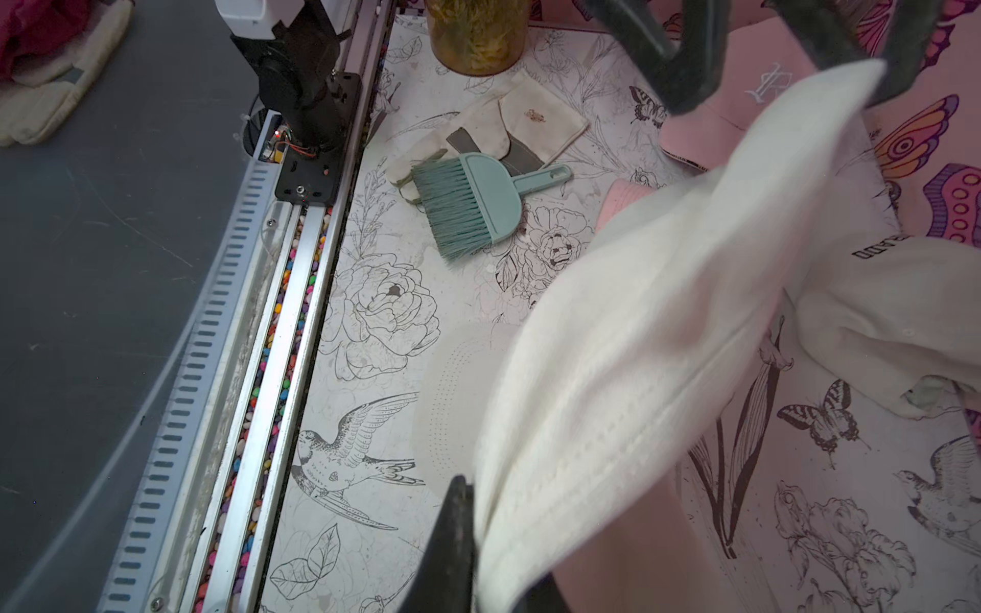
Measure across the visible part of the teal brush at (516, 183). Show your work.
Physical span: about 19.3 cm
Edges: (427, 216), (566, 165)
Span in pixels = sqrt((566 - 427)^2 + (216 - 165)^2) = 148 px
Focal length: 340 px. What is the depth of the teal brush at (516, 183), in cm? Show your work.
Depth = focal length * physical span / span in pixels = 340 * 19.3 / 148 = 44.3 cm
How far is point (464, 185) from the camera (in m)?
0.42
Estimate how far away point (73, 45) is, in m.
0.47
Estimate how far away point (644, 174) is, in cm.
45.8
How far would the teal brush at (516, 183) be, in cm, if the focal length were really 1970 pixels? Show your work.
Depth = focal length * physical span / span in pixels = 1970 * 19.3 / 148 = 256.9 cm
